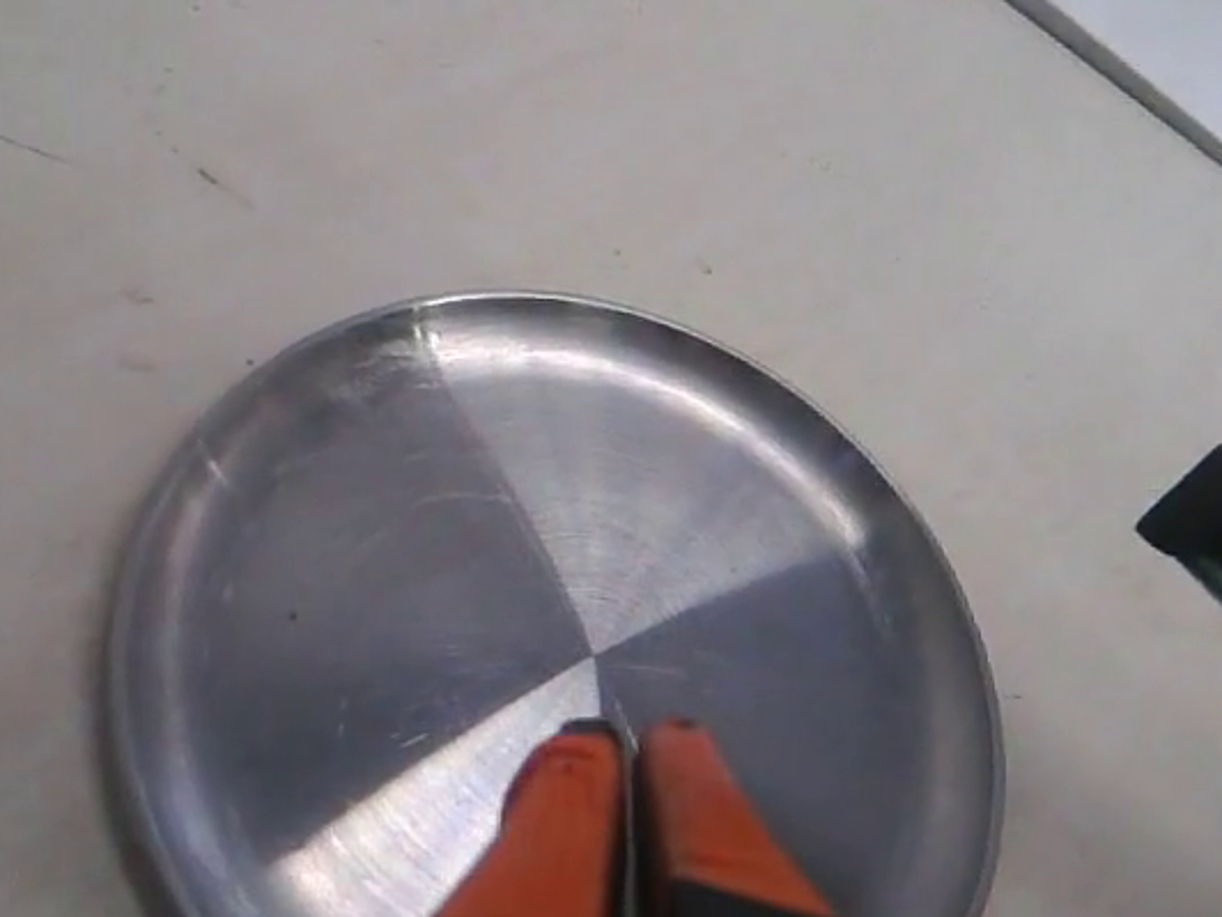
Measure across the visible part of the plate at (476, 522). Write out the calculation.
Real size ~ 26.3 cm
Edges: (108, 676), (975, 629)
Size in pixels = sqrt((975 - 108)**2 + (676 - 629)**2) = 868 px
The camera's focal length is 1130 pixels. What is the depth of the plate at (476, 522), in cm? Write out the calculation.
Depth = focal length * real size / size in pixels = 1130 * 26.3 / 868 = 34.2 cm
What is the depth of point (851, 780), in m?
0.343
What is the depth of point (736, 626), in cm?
36.0
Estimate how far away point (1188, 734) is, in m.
0.403
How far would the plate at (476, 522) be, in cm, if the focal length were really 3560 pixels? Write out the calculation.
Depth = focal length * real size / size in pixels = 3560 * 26.3 / 868 = 107.9 cm
